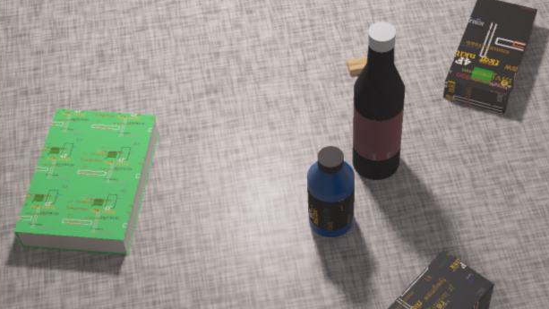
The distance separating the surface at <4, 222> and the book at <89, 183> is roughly 12 cm.
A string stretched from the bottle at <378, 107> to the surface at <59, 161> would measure 40 cm.
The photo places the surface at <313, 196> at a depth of 115 cm.
